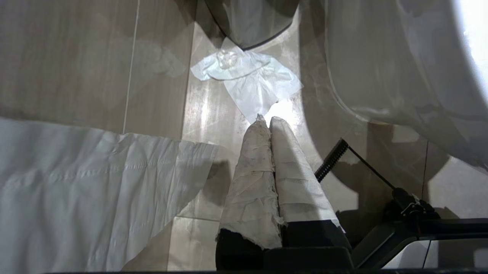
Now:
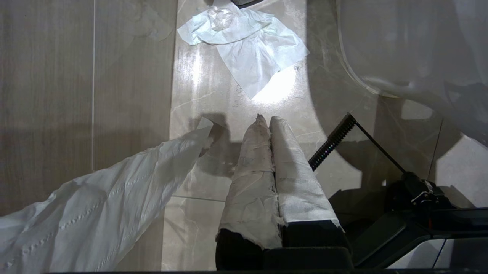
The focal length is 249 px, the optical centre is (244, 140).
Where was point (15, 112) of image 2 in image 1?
[77, 114]
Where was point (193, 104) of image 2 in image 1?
[202, 131]
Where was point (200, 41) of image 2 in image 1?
[210, 77]
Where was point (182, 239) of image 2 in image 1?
[187, 262]
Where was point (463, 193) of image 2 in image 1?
[458, 215]
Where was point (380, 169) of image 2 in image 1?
[375, 191]
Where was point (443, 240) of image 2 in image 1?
[428, 242]
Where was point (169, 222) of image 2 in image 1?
[175, 242]
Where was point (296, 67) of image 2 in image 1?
[292, 99]
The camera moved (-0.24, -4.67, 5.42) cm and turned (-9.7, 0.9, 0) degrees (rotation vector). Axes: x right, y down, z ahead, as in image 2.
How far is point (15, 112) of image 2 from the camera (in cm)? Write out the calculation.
In image 1: (77, 114)
Lens distortion: small
Corrected for the turn = (77, 114) rotated by (9.7, -0.9, 0) degrees = (66, 70)
Parallax in x = 66 - 15 = 51 px
Pixels from centre = 66 - 244 = -178 px
Depth = (focal length * move right - pixels from centre * move ahead) / parallax = (249 * (-0.24) - (-178) * 5.42) / 51 = (-59.76 - (-964.76)) / 51 = 905 / 51 = 17.7 cm
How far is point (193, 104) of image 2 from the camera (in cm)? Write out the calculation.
In image 1: (202, 131)
Lens distortion: small
Corrected for the turn = (202, 131) rotated by (9.7, -0.9, 0) degrees = (197, 88)
Parallax in y = 88 - 104 = -16 px
Pixels from centre = 88 - 140 = -52 px
Depth = (focal length * move down - pixels from centre * move ahead) / parallax = (249 * (-4.67) - (-52) * 5.42) / (-16) = (-1162.83 - (-281.84)) / (-16) = -880.99 / (-16) = 55.1 cm
